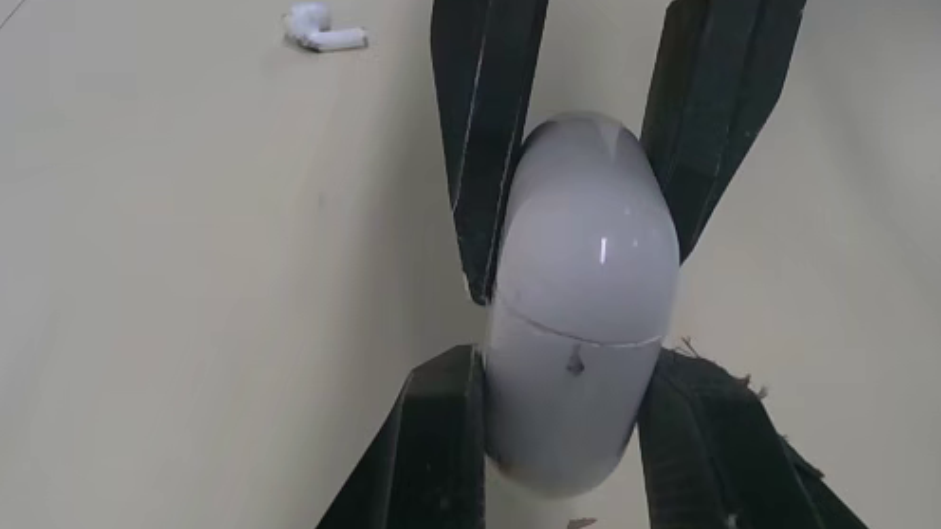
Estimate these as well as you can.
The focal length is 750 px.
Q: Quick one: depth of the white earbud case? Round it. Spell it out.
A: three inches
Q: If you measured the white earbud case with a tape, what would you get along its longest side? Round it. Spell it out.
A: two inches
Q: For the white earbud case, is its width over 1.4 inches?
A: no
